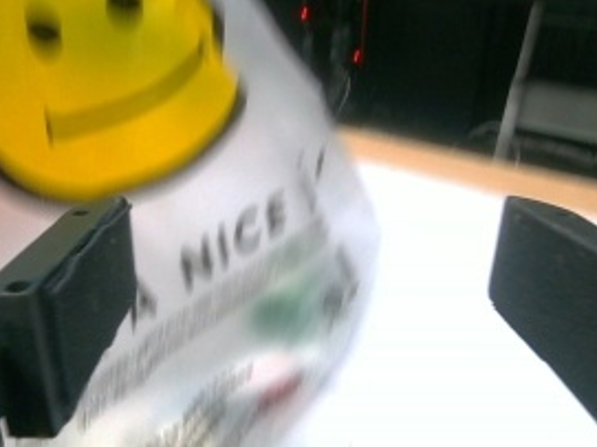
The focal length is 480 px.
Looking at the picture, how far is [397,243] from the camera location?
334 millimetres

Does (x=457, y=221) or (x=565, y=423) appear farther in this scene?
(x=457, y=221)

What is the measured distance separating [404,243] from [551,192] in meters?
0.181

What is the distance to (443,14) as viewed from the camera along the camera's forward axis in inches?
66.07

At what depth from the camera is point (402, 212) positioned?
364 millimetres

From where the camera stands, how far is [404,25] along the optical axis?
1.804 metres

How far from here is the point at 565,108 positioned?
1.497m

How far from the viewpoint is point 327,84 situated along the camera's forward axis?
1969 millimetres

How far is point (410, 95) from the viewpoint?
6.172ft

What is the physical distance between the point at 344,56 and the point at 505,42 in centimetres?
63.0

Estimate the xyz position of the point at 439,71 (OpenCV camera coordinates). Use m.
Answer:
(0.515, -0.558, 1.762)

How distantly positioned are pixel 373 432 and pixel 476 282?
4.85 inches

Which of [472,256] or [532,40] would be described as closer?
[472,256]

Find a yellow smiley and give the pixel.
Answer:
(87,67)

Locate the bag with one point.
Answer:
(250, 265)

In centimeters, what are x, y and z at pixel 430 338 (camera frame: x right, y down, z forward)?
(7.1, 6.2, 26.6)

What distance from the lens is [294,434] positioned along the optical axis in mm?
221

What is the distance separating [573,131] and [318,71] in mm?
939

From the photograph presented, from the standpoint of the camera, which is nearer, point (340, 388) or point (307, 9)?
point (340, 388)
